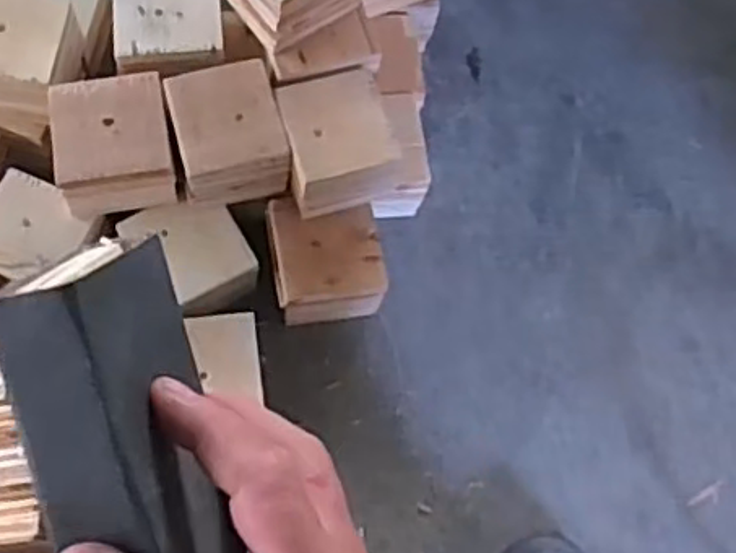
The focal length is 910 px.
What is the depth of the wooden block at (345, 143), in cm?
74.3
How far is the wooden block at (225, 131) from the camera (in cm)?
75.3
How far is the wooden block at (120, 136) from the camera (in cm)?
74.9
